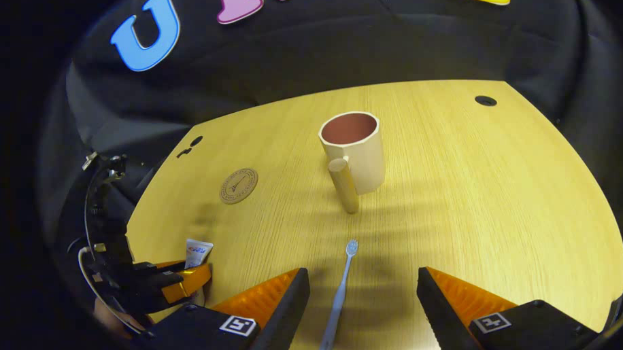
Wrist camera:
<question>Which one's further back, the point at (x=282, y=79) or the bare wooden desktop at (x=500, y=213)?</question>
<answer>point at (x=282, y=79)</answer>
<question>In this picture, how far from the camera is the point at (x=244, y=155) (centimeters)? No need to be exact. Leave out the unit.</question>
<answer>50</answer>
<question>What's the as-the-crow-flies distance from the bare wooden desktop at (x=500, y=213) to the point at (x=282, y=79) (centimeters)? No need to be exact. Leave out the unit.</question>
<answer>59</answer>
